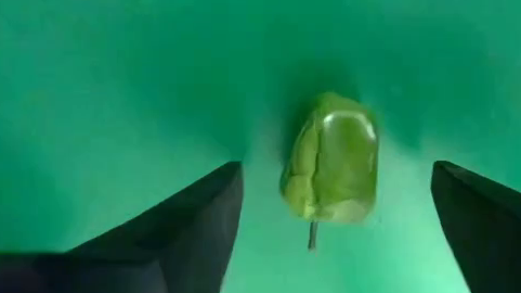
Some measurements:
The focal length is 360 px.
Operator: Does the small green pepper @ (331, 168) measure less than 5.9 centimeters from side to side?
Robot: Yes
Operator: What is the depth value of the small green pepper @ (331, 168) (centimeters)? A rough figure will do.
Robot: Looks like 10 centimeters.
